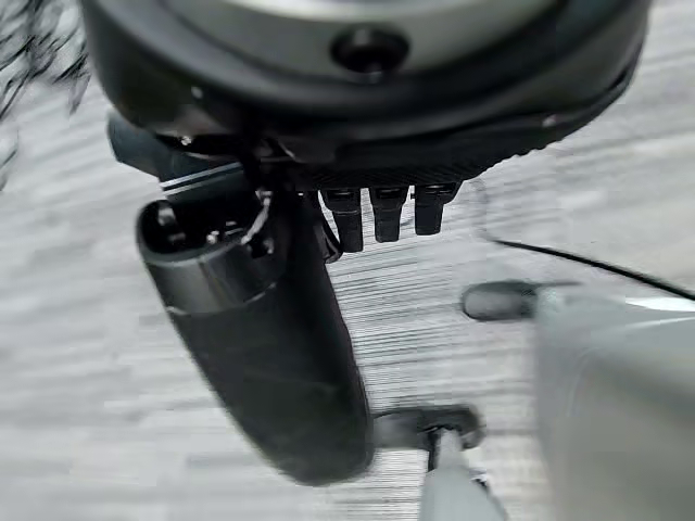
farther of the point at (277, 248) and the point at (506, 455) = point at (506, 455)
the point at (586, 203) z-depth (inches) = 21.6
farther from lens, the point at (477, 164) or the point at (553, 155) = point at (553, 155)
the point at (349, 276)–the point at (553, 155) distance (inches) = 16.3
